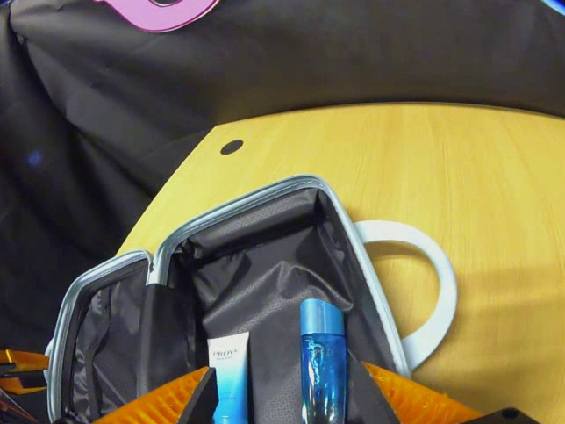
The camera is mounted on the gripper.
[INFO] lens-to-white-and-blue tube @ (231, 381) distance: 23cm.
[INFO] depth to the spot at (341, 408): 17cm.
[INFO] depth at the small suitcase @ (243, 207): 34cm.
